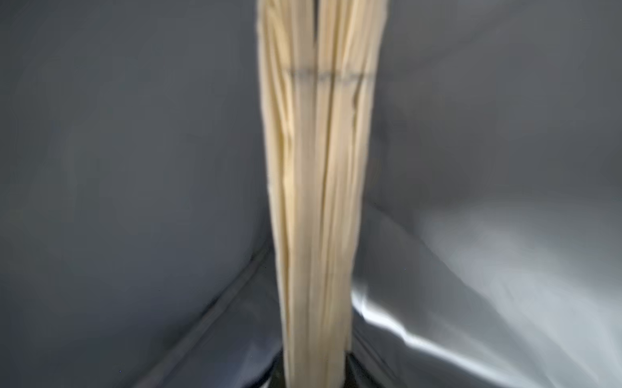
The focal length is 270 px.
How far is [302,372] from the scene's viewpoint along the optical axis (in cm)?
6.7

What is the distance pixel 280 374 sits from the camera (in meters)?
0.066

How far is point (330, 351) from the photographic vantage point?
71 mm

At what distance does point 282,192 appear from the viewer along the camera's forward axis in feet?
0.208

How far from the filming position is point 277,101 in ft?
0.202

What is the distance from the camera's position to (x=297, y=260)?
63 millimetres

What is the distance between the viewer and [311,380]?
68mm

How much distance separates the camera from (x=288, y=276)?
0.211ft

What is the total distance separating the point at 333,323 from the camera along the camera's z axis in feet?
0.229
